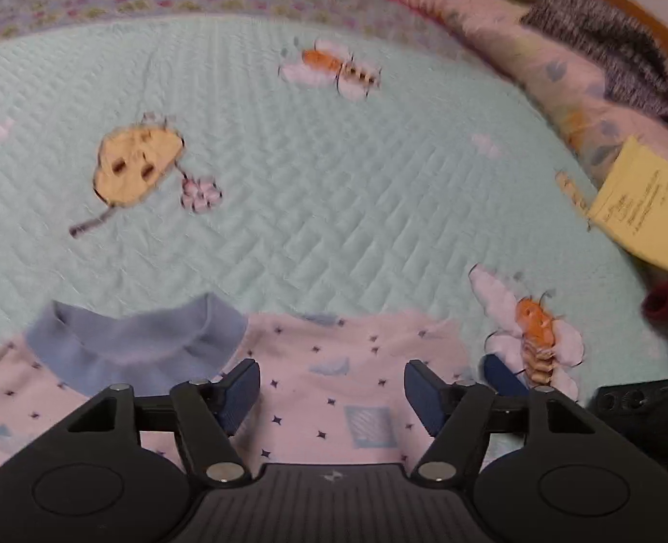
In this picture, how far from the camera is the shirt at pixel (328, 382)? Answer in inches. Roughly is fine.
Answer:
8
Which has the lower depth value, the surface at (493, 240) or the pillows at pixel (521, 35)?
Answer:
surface at (493, 240)
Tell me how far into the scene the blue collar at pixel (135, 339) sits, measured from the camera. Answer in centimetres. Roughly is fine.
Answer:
17
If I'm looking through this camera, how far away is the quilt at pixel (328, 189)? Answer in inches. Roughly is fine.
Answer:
11
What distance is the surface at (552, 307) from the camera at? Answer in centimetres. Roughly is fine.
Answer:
30
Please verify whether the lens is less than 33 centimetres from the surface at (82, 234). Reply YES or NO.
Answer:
YES.
